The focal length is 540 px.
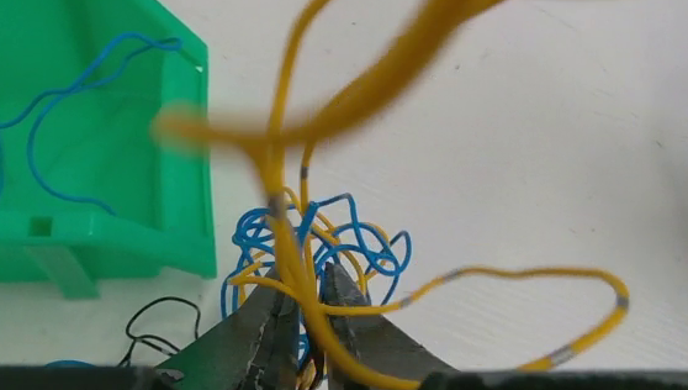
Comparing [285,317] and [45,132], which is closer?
[285,317]

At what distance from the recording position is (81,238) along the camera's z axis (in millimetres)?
163

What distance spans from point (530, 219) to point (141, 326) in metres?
0.217

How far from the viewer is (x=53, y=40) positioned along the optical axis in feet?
0.771

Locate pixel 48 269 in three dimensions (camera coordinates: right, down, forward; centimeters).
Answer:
(-10.8, 2.7, 18.8)

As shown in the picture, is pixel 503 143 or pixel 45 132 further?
pixel 503 143

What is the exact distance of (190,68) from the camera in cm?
25.2

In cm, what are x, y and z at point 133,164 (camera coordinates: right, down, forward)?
(-10.4, -1.5, 25.8)

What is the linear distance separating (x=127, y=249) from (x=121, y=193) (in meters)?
0.081

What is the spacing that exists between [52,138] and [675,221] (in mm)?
361

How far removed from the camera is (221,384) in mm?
67

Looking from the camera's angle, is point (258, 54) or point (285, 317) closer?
point (285, 317)

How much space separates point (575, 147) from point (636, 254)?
2.95 inches

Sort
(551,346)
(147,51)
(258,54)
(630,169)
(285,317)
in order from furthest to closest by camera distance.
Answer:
(630,169)
(258,54)
(551,346)
(147,51)
(285,317)

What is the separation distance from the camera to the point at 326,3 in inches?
13.46

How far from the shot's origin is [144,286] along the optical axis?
0.783 ft

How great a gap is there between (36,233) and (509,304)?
0.224 m

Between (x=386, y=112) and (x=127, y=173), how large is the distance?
14.9 cm

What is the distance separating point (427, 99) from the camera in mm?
332

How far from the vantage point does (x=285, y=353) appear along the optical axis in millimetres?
87

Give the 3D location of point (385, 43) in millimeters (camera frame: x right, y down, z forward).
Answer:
(26, -95, 345)

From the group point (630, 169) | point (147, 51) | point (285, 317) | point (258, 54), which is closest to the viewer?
point (285, 317)

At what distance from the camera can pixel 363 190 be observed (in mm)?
291
